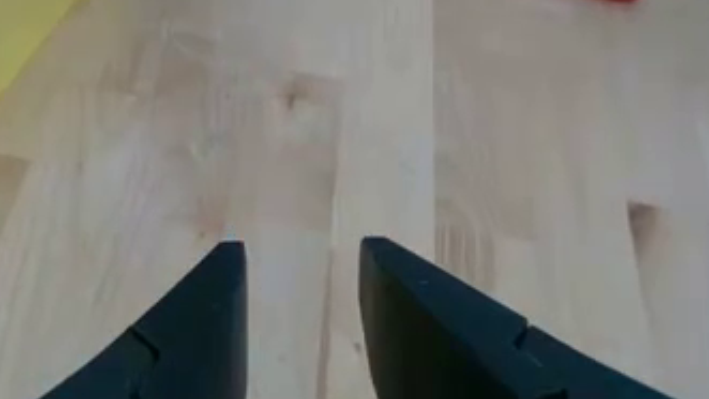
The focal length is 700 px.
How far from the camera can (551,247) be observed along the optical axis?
0.34 m

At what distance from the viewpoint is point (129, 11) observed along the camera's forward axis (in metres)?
0.35

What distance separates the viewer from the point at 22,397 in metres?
0.25

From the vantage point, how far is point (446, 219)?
33.5 cm

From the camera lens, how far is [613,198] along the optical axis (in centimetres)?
36.3

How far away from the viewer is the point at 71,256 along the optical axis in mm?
280

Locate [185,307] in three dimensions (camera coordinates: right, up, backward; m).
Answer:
(-0.020, -0.012, -0.079)

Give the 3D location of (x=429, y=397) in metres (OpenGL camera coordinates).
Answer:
(0.008, -0.022, -0.082)

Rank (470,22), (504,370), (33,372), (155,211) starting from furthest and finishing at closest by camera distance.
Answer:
(470,22) → (155,211) → (33,372) → (504,370)

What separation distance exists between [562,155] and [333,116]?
0.382 ft

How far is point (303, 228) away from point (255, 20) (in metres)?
0.13

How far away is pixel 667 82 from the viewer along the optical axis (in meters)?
0.41

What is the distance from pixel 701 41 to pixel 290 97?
253 millimetres

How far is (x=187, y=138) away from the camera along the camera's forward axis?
323 millimetres

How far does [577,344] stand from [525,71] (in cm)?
15.1

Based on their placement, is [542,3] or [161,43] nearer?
[161,43]

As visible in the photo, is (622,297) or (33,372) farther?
(622,297)

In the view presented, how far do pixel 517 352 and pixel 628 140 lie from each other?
0.34 meters

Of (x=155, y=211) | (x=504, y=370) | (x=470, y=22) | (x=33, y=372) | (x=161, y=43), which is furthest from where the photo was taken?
(x=470, y=22)

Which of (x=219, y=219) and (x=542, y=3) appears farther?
(x=542, y=3)

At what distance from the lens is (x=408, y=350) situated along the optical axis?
0.289 feet

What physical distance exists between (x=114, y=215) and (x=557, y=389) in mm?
258

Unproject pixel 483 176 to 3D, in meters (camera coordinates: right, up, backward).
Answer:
(0.060, 0.012, -0.352)
